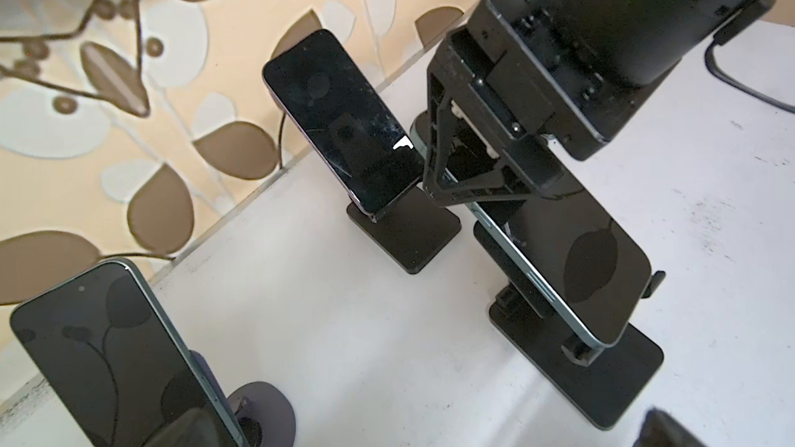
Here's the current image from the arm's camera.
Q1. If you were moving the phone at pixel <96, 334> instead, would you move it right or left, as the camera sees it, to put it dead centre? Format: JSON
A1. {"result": "right"}

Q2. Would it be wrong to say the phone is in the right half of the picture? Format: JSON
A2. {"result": "yes"}

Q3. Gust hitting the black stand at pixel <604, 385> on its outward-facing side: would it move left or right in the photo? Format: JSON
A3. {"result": "left"}

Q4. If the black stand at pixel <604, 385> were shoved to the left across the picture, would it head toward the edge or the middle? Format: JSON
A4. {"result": "the middle"}

